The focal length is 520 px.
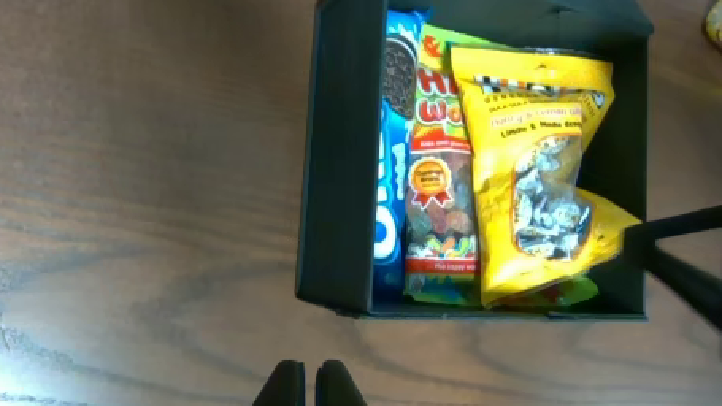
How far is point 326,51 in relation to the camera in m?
0.308

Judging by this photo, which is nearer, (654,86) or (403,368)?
(403,368)

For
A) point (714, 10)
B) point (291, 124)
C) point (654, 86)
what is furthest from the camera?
point (714, 10)

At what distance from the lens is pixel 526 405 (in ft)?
1.263

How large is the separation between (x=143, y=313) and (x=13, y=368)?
0.065 m

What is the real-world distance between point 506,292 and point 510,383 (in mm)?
99

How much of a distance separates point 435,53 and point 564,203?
122 mm

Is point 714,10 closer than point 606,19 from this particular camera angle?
No

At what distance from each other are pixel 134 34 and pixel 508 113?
22.1cm

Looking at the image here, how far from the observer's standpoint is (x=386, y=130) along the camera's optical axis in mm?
288

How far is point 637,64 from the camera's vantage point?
34.9 centimetres

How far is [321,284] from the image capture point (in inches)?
11.10

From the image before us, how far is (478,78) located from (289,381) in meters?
0.279

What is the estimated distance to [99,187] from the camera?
25.6cm

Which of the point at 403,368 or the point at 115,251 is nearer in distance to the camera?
the point at 115,251

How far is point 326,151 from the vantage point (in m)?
0.295

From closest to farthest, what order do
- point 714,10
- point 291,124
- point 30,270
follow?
point 30,270, point 291,124, point 714,10

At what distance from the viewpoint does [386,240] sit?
0.291m

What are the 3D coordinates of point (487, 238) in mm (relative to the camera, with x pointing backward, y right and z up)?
(-314, 74, -21)

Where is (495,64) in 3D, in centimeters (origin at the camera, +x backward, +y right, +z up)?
(-33.2, 8.3, 8.7)

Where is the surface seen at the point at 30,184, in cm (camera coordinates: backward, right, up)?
(-24.1, -16.5, 0.9)

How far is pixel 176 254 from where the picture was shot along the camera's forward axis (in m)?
0.273

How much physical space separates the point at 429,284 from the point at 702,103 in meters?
0.365
